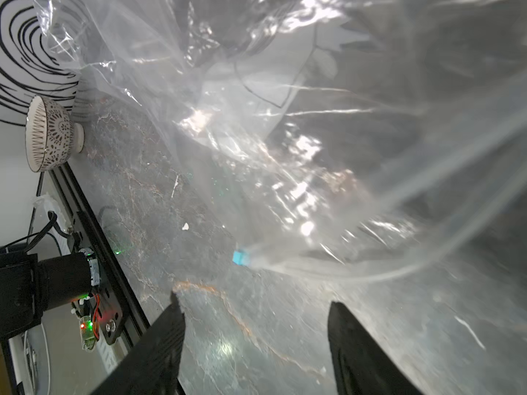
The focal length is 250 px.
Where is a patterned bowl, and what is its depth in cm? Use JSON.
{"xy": [52, 134], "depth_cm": 36.4}
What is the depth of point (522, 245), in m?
0.118
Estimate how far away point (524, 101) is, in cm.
11.8
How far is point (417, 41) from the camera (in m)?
0.143
